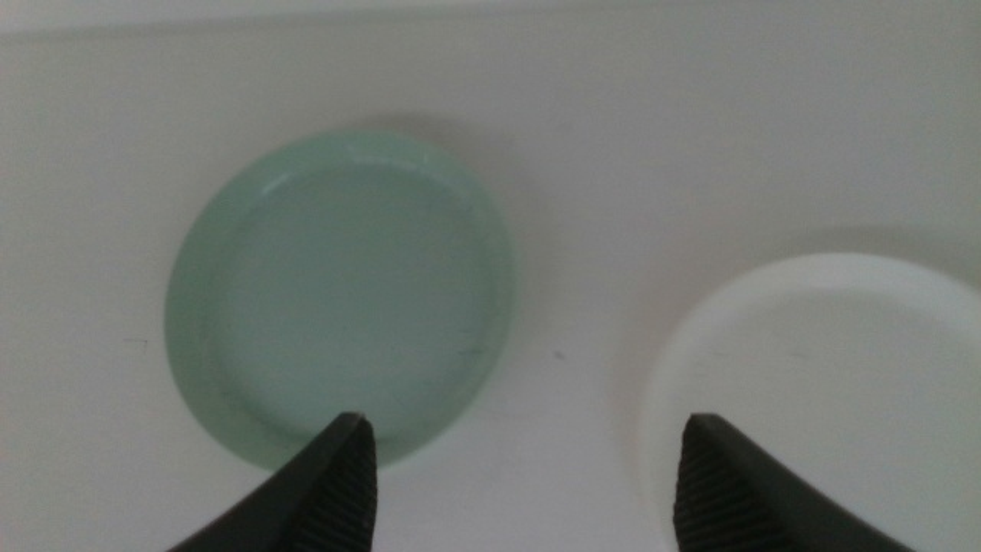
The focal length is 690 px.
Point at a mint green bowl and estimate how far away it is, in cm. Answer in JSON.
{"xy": [342, 290], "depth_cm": 37.5}
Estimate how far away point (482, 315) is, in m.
0.357
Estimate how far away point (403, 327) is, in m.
0.362
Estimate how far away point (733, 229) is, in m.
0.350
